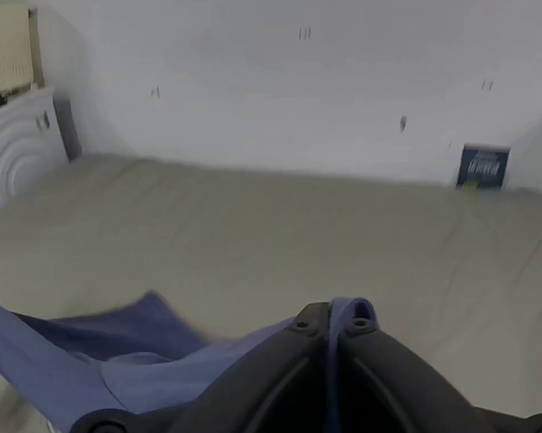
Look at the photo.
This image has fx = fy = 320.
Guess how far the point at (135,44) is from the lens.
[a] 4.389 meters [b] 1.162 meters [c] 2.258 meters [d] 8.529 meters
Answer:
b
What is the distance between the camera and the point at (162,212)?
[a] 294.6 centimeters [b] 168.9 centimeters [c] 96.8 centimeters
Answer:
c
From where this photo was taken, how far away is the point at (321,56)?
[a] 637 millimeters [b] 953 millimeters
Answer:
b
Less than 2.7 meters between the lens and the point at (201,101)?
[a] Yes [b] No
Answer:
a
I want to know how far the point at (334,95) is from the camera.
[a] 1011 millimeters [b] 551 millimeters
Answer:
a
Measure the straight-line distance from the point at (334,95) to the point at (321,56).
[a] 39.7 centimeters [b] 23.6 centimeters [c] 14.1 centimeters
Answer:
c
